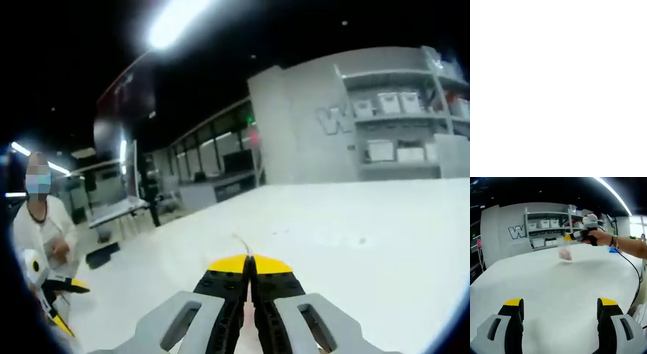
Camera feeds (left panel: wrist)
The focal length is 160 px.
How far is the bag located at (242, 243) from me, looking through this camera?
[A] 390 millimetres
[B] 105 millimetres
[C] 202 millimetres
A
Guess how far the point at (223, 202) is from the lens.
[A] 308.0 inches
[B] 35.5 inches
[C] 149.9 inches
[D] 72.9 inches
B
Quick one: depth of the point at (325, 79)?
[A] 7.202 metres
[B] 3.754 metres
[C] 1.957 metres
C
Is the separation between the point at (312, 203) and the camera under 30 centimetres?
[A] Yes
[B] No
B
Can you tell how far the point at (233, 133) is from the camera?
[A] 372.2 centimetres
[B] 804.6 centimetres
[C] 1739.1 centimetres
A
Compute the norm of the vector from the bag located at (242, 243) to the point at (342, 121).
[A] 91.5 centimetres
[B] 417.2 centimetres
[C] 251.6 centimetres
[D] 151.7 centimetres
C
